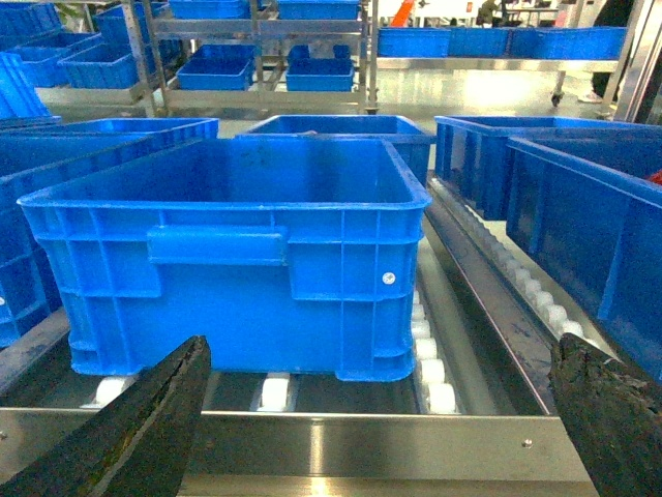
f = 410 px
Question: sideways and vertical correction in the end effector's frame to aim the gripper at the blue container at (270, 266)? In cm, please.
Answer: 6.5 left, then 9.9 down

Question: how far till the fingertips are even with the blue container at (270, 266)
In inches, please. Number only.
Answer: 7.9

